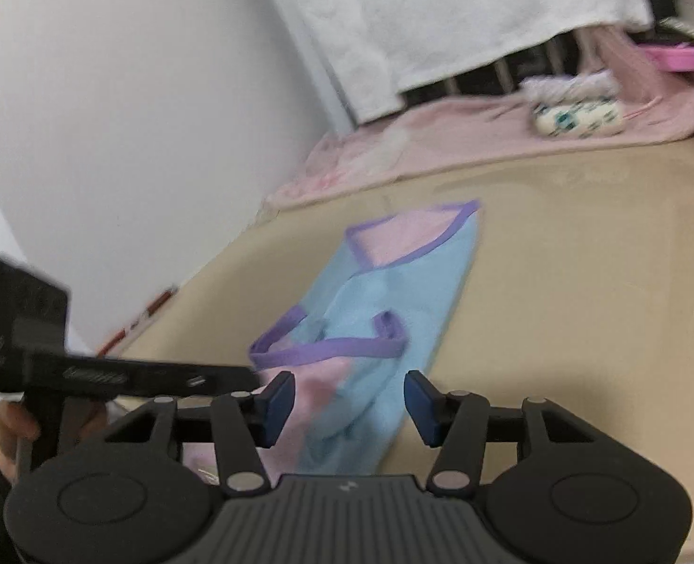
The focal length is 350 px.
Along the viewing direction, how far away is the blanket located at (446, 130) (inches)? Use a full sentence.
From where the picture was taken, the blanket located at (446, 130) is about 24.5 inches away.
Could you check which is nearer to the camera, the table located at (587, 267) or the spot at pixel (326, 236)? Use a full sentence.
Of the table located at (587, 267) and the spot at pixel (326, 236), nearest the camera position is the table located at (587, 267).
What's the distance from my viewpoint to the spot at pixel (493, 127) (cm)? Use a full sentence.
From the viewpoint of this photo, the spot at pixel (493, 127) is 57.7 centimetres away.
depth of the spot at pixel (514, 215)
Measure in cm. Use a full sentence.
The spot at pixel (514, 215) has a depth from the camera of 32.2 centimetres.
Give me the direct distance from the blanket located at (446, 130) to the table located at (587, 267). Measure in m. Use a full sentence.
The distance of the blanket located at (446, 130) from the table located at (587, 267) is about 0.495 metres.
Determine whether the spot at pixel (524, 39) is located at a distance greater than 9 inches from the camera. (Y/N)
Y
